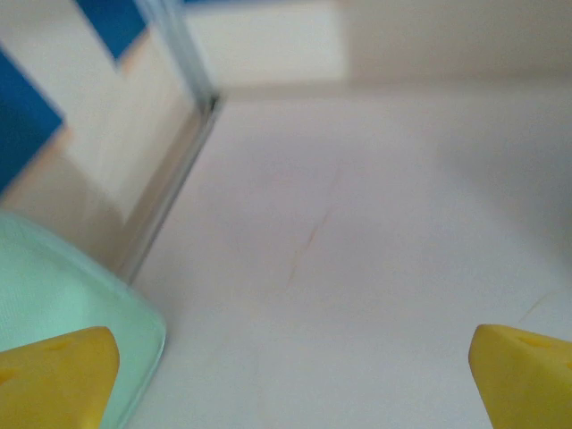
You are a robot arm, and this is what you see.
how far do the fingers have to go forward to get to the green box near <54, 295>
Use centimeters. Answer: 10.5 centimeters
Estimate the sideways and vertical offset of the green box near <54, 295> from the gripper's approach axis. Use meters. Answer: 0.149 meters to the left, 0.069 meters down
